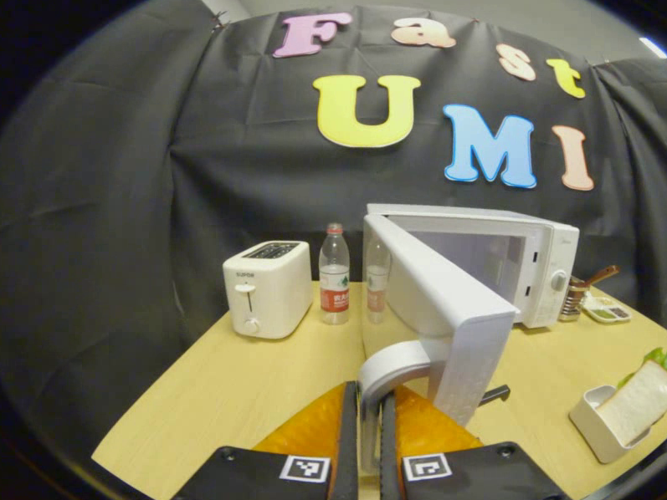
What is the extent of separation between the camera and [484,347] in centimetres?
9.9

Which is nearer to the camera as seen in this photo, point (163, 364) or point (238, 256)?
point (238, 256)

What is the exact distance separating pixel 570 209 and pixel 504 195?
332mm

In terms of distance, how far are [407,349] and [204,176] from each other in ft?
2.853

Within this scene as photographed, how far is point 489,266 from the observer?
0.567 m

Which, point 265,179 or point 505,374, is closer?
point 505,374

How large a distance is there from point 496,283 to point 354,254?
426 mm

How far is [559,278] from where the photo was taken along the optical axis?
1.323 feet

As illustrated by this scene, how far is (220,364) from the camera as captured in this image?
1.376 feet

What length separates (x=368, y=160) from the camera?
0.772 meters

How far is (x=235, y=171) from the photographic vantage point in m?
0.780

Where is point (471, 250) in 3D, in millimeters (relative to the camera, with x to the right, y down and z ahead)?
(324, -2, 571)

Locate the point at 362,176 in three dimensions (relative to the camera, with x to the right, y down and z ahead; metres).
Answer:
(0.085, -0.256, 0.781)

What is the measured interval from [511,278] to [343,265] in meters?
0.376

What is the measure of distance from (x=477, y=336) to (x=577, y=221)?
1.095 metres

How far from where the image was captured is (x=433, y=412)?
0.303 feet

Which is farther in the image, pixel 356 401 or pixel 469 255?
pixel 469 255

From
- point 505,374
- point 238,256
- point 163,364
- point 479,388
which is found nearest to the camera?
point 479,388

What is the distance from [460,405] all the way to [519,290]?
471mm

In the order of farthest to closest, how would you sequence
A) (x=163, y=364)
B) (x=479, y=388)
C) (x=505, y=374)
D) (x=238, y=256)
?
1. (x=163, y=364)
2. (x=238, y=256)
3. (x=505, y=374)
4. (x=479, y=388)

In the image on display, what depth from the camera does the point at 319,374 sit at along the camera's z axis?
15.90 inches

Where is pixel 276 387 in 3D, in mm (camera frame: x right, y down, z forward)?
(-97, 245, 367)

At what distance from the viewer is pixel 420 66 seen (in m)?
0.702
